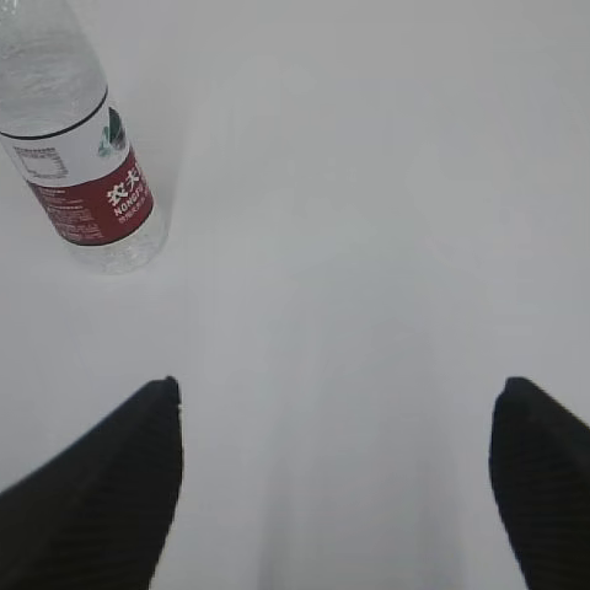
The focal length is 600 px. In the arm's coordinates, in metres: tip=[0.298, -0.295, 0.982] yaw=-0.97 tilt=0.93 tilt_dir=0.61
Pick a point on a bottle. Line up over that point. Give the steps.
Bottle: at (31, 66)
Going straight down, the gripper lands at: (331, 527)
Gap right in the picture: about -0.136 m
Gap up in the picture: about 0.184 m
Picture right, in the arm's axes = (cos(yaw), sin(yaw)) = (cos(-0.97), sin(-0.97)) = (0.565, -0.825)
Picture up, in the arm's axes = (-sin(yaw), cos(yaw)) = (0.825, 0.565)
Move = gap right * picture right + gap up * picture up = -0.136 * (0.565, -0.825) + 0.184 * (0.825, 0.565) = (0.075, 0.216) m
Target = tip + move = (0.298, -0.295) + (0.075, 0.216) = (0.373, -0.079) m
Distance to move = sqrt(0.075^2 + 0.216^2) = 0.229 m
Already lined up (within 0.02 m)? 0.229 >= 0.02, so no
